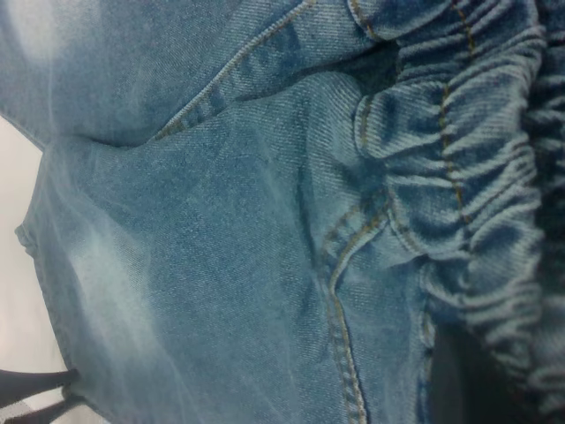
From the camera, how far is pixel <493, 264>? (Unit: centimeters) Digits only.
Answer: 12.8
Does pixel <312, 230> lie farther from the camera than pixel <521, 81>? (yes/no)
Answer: Yes
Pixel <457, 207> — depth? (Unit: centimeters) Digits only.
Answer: 13.7
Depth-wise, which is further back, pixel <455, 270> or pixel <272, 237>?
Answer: pixel <272, 237>
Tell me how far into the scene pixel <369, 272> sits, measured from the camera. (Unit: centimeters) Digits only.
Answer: 16.7
